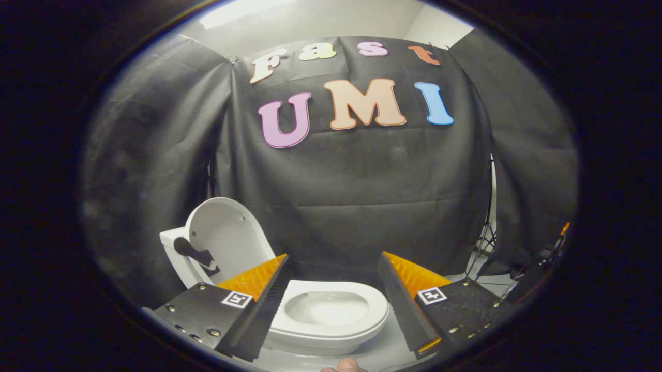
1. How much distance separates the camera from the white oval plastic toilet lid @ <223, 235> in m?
0.448 m
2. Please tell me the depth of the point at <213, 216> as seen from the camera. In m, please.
0.414 m
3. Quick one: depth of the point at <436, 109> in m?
0.647 m
